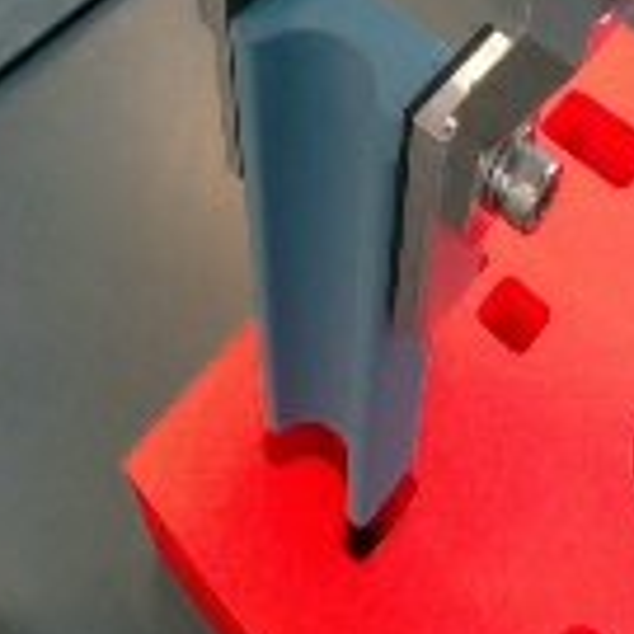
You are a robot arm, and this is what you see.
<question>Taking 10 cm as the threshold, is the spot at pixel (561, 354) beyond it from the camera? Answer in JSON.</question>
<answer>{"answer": true}</answer>
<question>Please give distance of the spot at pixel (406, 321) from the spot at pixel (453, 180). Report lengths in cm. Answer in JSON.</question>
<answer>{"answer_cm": 2.9}</answer>
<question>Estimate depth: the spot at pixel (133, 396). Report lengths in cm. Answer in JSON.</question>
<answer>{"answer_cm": 27.9}</answer>
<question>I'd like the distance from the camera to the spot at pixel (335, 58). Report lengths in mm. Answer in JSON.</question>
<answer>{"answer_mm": 132}</answer>
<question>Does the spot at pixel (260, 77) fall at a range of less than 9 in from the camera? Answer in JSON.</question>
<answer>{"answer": true}</answer>
